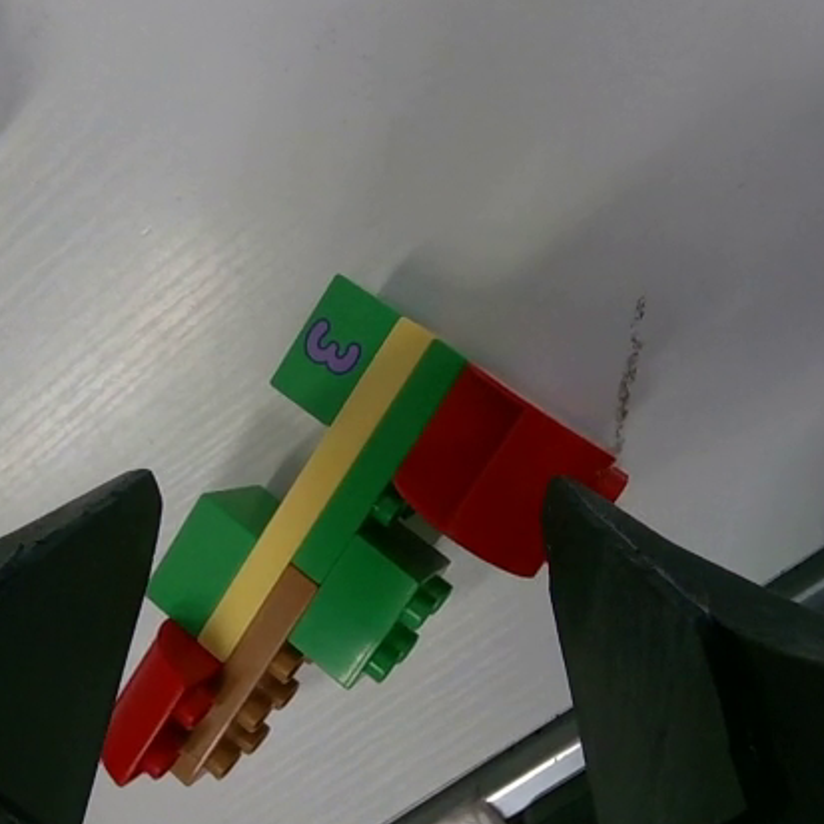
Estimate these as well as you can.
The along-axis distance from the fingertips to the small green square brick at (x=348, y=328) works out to 50 mm.
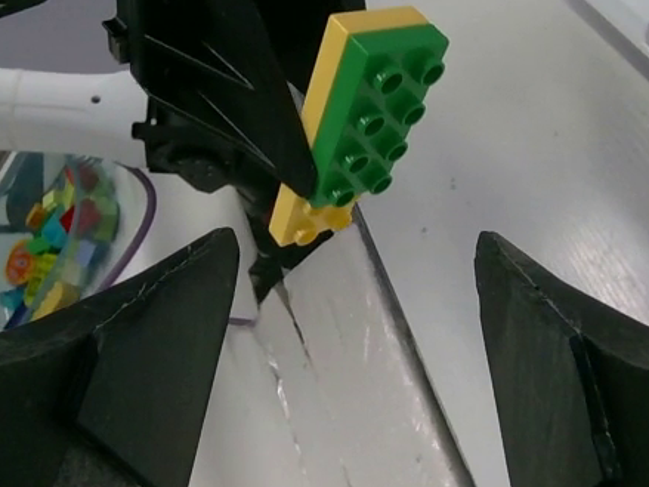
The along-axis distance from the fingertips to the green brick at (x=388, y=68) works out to 41 mm.
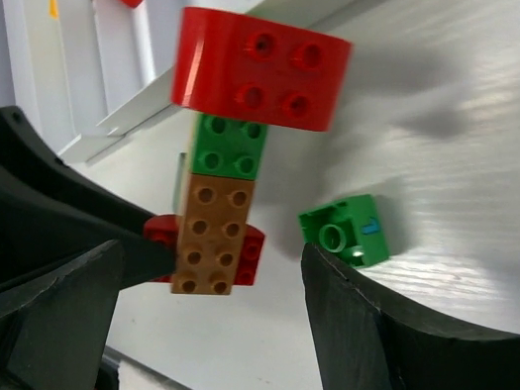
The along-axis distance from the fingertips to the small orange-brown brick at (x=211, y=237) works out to 22 mm.
